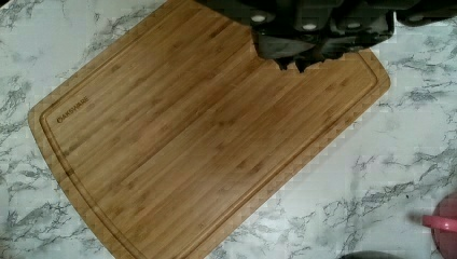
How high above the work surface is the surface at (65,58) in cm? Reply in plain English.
The surface at (65,58) is 0.0 cm above the work surface.
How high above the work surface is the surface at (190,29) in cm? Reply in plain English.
Measured up from the work surface, the surface at (190,29) is at 1.6 cm.
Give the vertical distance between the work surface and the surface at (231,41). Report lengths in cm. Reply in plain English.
Measured up from the work surface, the surface at (231,41) is at 1.7 cm.
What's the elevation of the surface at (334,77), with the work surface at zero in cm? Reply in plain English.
The surface at (334,77) is 1.6 cm above the work surface.
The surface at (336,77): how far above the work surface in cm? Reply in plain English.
Measured up from the work surface, the surface at (336,77) is at 1.6 cm.
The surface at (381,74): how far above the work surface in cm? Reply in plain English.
Measured up from the work surface, the surface at (381,74) is at 1.8 cm.
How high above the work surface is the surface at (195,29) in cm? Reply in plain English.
Measured up from the work surface, the surface at (195,29) is at 1.6 cm.
